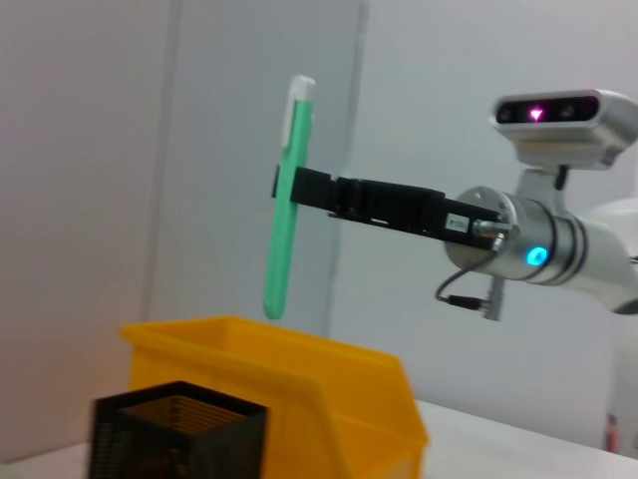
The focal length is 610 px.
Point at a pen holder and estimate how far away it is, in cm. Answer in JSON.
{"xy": [179, 439], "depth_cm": 30.0}
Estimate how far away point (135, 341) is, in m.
0.47
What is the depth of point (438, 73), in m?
0.88
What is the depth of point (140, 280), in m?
0.59
